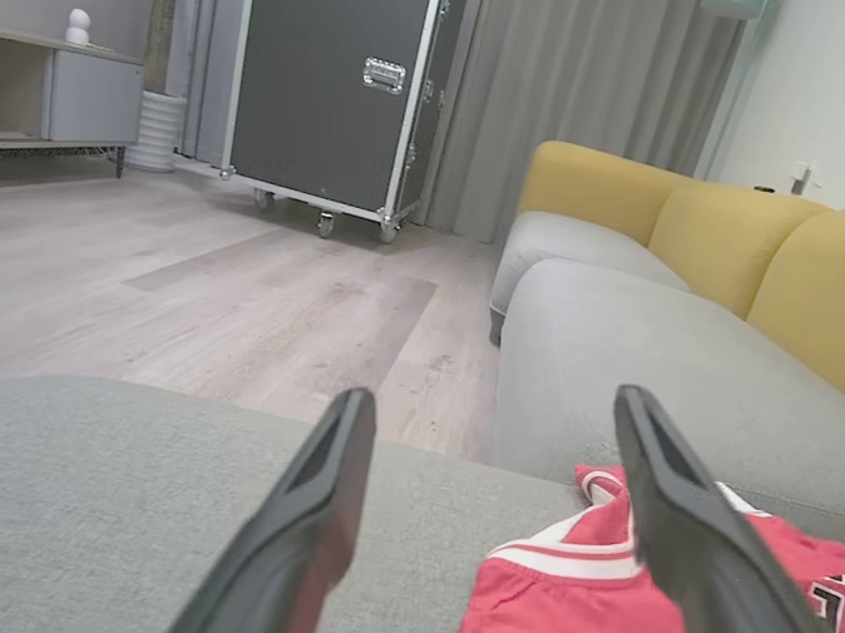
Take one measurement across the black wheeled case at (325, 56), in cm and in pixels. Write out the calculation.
Actual size ≈ 68.9 cm
Opposite edges: (244, 38), (420, 77)
Apparent size = √((420 - 244)² + (77 - 38)²) = 180 px
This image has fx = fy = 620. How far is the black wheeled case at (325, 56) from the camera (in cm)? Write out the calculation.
Distance from the camera = focal length · actual size / apparent size = 620 · 68.9 / 180 = 237.3 cm
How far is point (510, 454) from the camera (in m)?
0.752
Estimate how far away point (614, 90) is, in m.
3.387
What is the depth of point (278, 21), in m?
2.303
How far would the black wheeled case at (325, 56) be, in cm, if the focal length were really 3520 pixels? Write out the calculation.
Distance from the camera = focal length · actual size / apparent size = 3520 · 68.9 / 180 = 1347.4 cm
